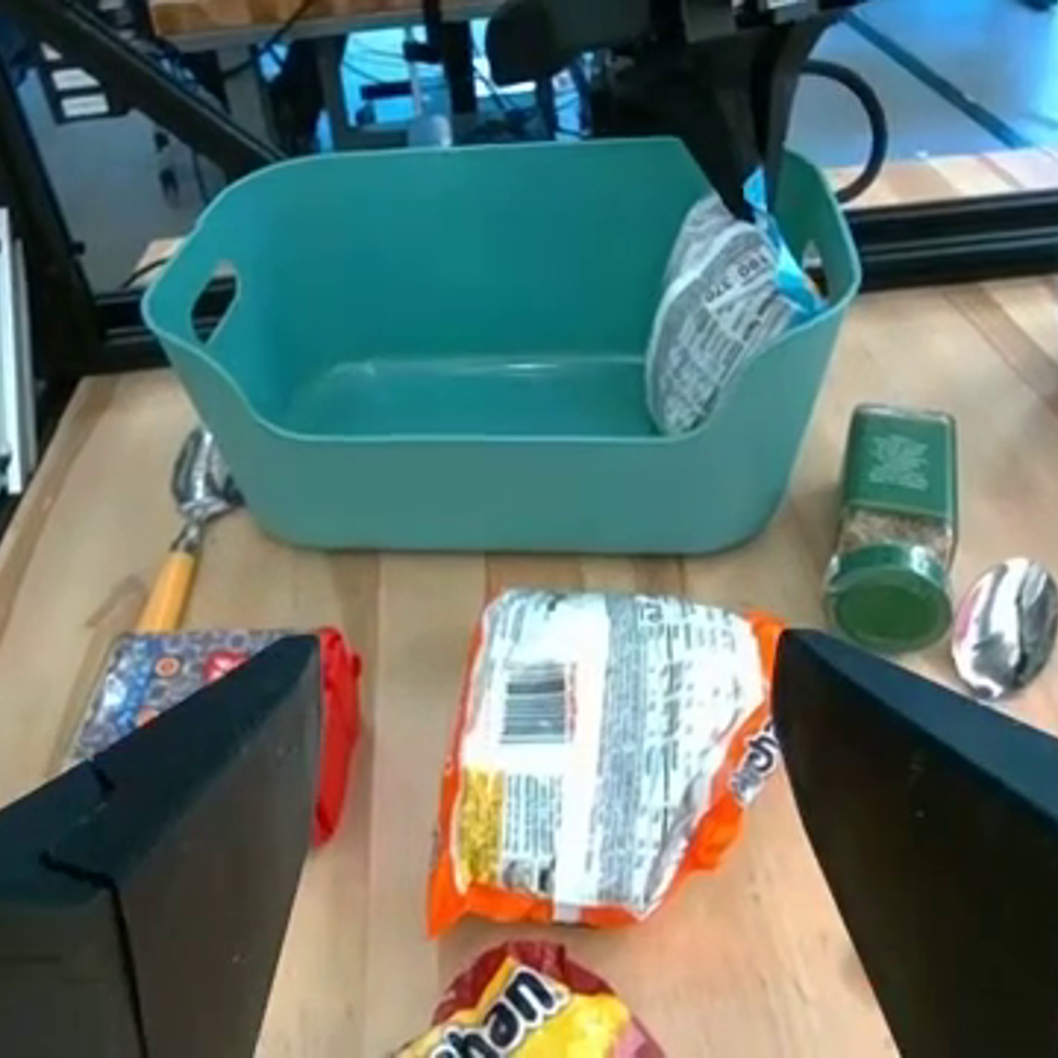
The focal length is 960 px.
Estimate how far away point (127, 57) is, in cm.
48.0
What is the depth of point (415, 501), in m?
0.395
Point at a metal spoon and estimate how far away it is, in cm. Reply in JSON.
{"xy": [1003, 642], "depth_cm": 34.0}
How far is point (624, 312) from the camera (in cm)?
50.2
